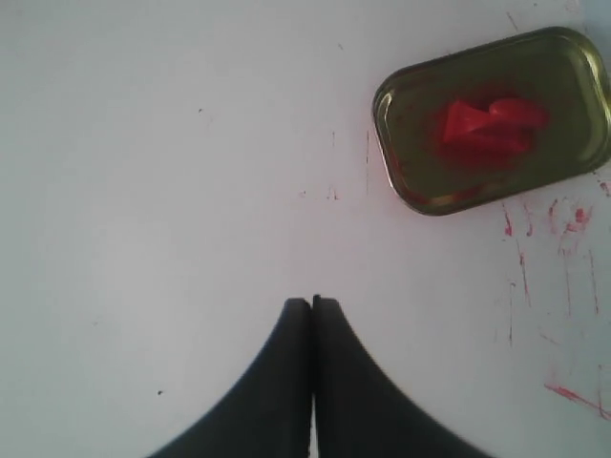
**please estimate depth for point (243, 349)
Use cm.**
I'd say 26.0 cm.

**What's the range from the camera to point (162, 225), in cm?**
About 26.5 cm from the camera.

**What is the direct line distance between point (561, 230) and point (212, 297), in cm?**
Close to 20.2 cm.

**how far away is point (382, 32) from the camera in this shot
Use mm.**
About 276 mm from the camera.

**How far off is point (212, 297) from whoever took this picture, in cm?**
About 26.2 cm.

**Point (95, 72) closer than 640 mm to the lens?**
Yes

